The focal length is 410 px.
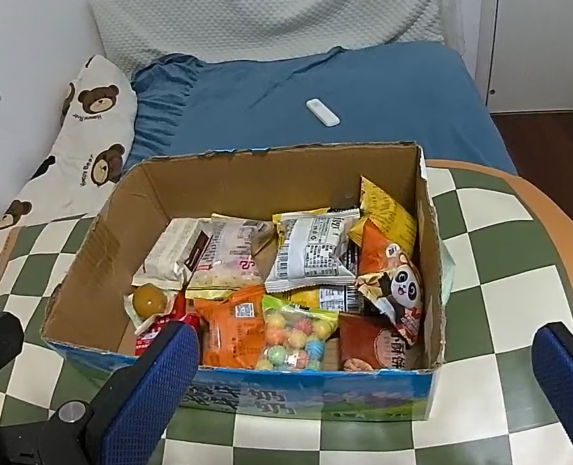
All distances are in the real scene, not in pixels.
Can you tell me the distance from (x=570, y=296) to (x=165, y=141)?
4.104 feet

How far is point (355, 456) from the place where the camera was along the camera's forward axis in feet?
0.967

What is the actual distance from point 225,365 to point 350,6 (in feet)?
4.758

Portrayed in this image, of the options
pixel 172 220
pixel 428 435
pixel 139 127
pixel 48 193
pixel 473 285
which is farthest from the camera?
pixel 139 127

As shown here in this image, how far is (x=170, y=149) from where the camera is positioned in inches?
49.83

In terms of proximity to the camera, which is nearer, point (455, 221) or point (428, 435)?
point (428, 435)

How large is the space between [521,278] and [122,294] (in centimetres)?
41.3

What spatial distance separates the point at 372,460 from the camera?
0.289m

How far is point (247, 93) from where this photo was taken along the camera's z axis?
1390 millimetres

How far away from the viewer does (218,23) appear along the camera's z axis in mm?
1473

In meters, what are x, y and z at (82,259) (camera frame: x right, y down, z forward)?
(-0.210, 0.030, 0.380)

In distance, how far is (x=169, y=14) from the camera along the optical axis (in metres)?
1.462

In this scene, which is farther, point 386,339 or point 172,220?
point 172,220

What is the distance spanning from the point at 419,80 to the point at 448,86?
106mm

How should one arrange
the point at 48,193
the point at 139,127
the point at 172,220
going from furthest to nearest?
the point at 139,127
the point at 48,193
the point at 172,220

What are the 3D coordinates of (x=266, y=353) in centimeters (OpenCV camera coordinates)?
(-2.0, 10.4, 34.4)

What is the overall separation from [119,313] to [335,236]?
0.252 metres

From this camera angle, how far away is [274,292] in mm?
382

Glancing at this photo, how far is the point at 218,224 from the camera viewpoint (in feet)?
1.491

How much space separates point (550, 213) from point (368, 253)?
8.61 inches

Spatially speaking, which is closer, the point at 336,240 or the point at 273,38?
the point at 336,240

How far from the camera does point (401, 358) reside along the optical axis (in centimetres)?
32.7

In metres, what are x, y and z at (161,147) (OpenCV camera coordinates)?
(-0.419, -0.268, 1.281)
